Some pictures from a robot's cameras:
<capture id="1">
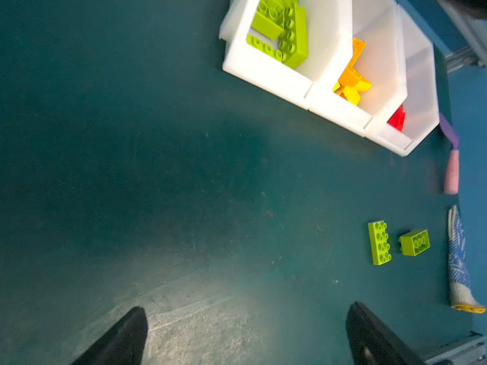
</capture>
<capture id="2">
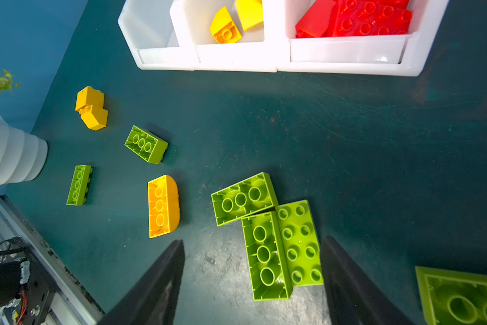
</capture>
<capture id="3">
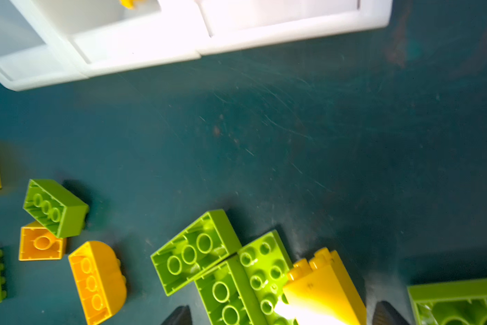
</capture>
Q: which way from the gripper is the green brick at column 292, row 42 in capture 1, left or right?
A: right
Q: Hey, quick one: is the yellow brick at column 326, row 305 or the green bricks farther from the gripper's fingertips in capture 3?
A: the green bricks
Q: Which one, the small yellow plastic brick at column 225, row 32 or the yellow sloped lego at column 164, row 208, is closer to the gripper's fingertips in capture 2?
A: the yellow sloped lego
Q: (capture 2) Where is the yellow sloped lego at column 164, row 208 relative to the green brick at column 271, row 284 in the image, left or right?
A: left
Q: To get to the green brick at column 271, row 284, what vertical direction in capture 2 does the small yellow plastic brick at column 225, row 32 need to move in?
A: down
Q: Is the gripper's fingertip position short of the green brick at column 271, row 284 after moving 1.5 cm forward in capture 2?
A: yes
